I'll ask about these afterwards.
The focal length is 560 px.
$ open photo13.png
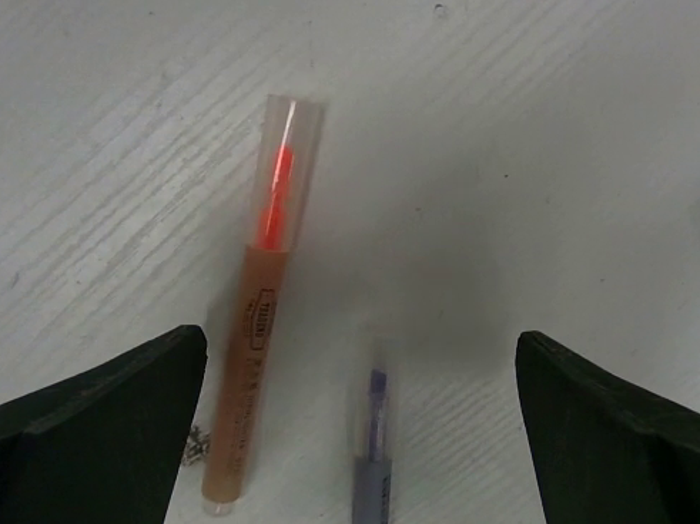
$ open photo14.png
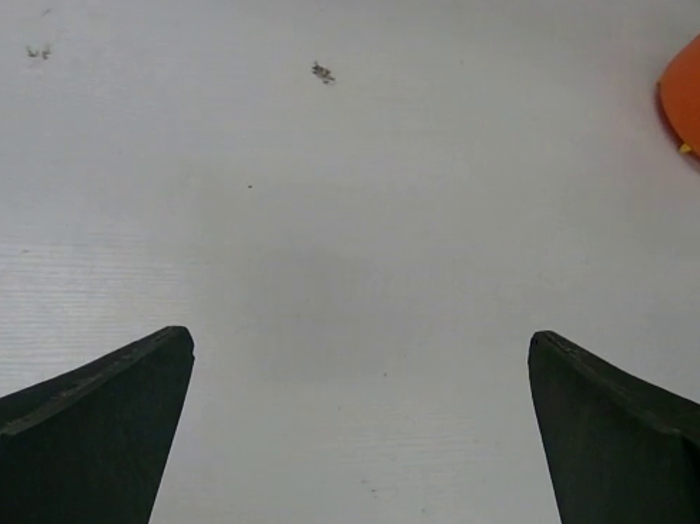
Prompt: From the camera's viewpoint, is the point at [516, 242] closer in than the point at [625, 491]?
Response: No

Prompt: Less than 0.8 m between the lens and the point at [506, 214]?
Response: Yes

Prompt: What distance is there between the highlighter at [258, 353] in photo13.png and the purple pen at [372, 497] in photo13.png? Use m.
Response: approx 0.06 m

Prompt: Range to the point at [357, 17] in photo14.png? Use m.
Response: The depth is 0.49 m.

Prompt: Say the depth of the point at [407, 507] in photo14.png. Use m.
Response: Around 0.34 m.

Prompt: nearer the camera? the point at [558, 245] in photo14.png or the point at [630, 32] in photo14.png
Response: Going with the point at [558, 245] in photo14.png.

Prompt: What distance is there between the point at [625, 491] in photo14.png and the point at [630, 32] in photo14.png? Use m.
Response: Estimated: 0.66 m.

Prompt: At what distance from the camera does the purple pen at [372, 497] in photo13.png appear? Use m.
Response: Somewhere near 0.16 m.

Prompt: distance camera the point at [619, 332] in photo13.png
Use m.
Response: The depth is 0.16 m.

